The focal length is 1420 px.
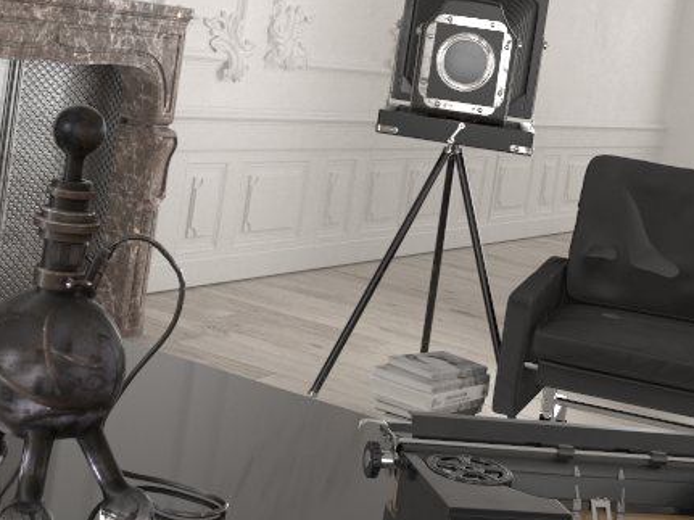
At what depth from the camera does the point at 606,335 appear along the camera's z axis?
4.04 metres

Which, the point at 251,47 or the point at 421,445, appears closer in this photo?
the point at 421,445

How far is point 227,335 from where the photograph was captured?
5.63m

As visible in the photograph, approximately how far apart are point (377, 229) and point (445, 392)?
3.86 metres

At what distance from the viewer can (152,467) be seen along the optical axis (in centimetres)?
125

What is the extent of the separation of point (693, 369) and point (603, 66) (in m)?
6.63

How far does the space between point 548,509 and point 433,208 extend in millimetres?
7350

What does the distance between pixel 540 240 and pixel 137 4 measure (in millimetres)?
5171

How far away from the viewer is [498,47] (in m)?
4.56

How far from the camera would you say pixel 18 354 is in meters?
1.03

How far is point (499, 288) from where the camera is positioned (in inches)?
298

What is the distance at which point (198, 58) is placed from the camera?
6.07 metres

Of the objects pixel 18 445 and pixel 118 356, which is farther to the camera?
pixel 18 445

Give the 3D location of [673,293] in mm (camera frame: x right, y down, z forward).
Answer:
(1048, 105, 4608)

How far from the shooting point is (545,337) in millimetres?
4039

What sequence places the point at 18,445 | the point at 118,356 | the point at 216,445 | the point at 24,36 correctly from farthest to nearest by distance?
1. the point at 24,36
2. the point at 216,445
3. the point at 18,445
4. the point at 118,356

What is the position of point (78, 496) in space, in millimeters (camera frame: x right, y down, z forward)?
(-212, 185, 1155)

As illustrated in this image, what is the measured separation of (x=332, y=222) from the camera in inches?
290

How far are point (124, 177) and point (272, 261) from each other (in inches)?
68.4

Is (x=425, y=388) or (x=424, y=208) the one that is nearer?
(x=425, y=388)

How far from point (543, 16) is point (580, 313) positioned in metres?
1.18

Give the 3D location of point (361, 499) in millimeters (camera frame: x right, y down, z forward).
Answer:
(12, 202, 1248)

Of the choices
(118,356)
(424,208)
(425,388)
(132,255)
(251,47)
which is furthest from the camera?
(424,208)
